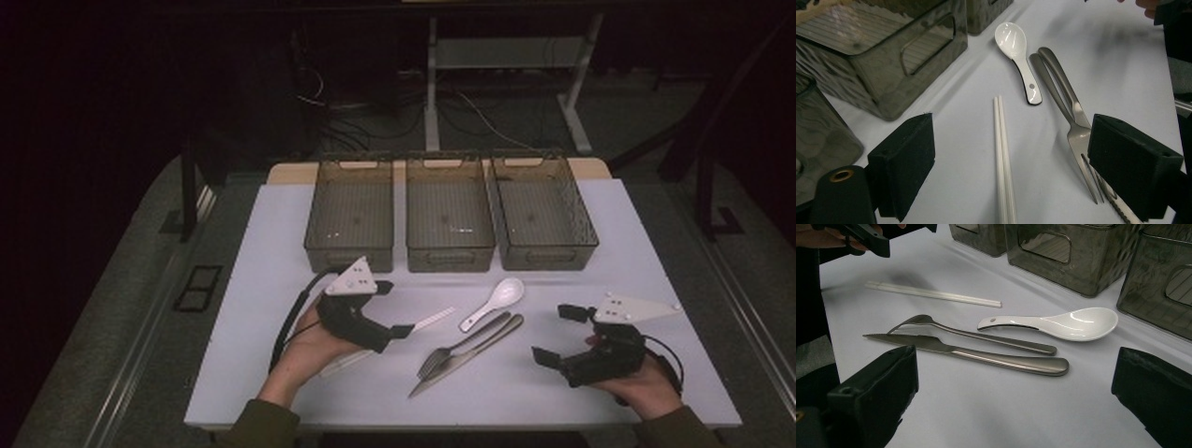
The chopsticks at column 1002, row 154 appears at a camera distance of 18.2 centimeters.
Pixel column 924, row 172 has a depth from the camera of 8.8 centimeters.
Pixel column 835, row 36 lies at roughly 27.8 centimeters from the camera.
